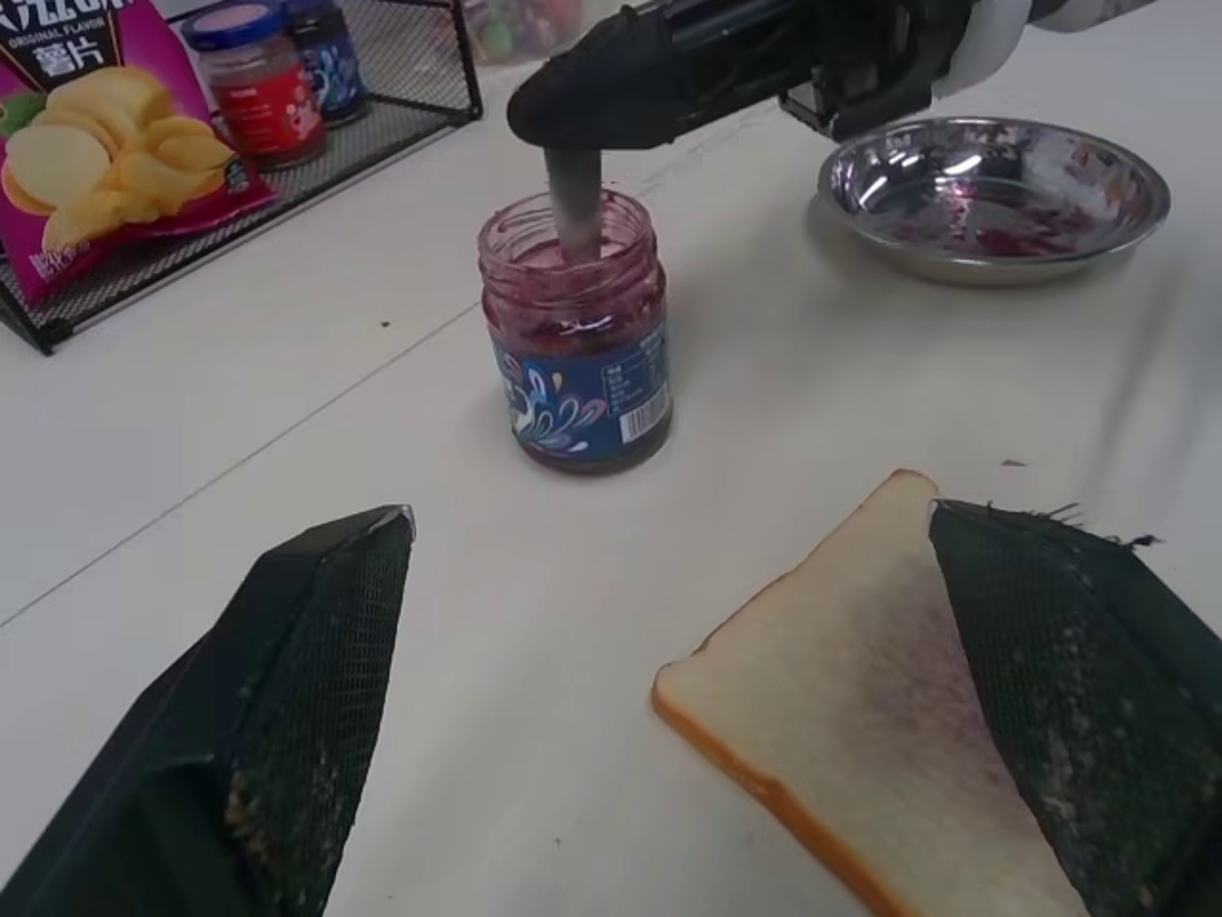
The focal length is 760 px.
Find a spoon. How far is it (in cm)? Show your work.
Position in the image: (571, 203)
Edge pixels: (552, 202), (600, 202)
Apparent size = 600 - 552 = 48 px
Physical size ≈ 1.4 cm
Distance = focal length · physical size / apparent size = 760 · 1.4 / 48 = 22.2 cm
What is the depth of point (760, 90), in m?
0.195
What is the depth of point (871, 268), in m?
0.329
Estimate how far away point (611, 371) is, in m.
0.224
